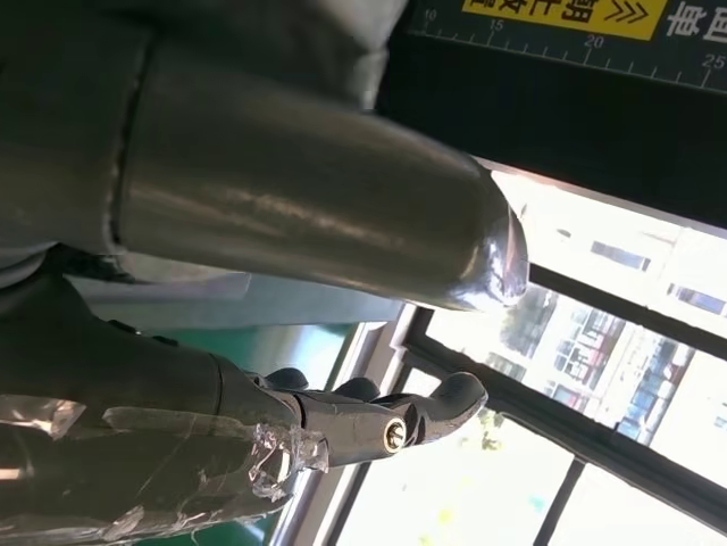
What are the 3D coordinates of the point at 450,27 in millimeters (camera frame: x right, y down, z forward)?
(43, -121, 243)

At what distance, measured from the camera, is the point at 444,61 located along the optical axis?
24.4cm

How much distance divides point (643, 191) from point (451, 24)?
0.121 meters

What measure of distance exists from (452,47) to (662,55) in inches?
3.62

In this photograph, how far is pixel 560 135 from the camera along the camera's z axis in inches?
8.57

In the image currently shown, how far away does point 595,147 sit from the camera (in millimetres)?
211

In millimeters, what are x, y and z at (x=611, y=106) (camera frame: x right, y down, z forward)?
(105, -71, 208)

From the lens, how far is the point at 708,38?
0.629 ft

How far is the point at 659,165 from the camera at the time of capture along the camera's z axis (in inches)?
7.85

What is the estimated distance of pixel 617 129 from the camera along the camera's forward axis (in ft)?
0.678

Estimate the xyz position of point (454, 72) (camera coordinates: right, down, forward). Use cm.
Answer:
(4.5, -9.8, 24.1)

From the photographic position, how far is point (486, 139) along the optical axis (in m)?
0.234

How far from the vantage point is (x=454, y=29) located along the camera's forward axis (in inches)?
9.50

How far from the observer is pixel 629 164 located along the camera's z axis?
0.672 ft

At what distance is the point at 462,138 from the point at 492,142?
0.015 m
